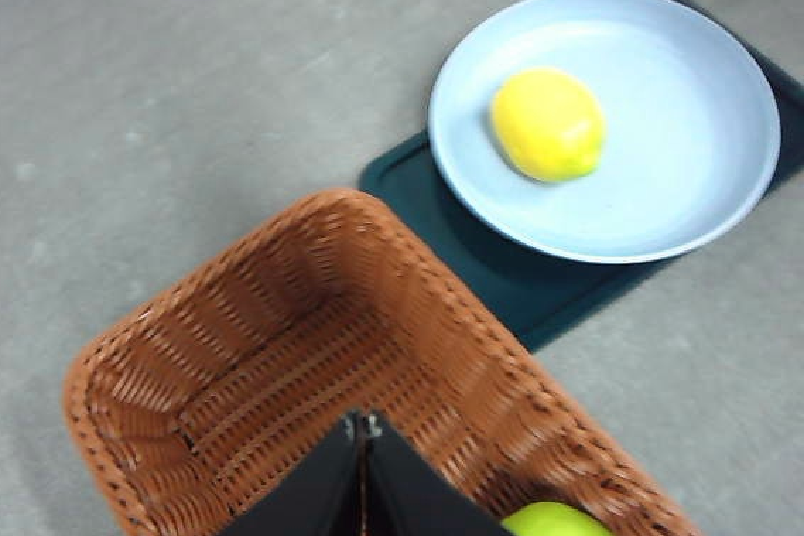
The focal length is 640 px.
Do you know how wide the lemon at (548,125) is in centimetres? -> 6.9
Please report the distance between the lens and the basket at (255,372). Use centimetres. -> 38.0
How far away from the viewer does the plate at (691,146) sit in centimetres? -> 40.9
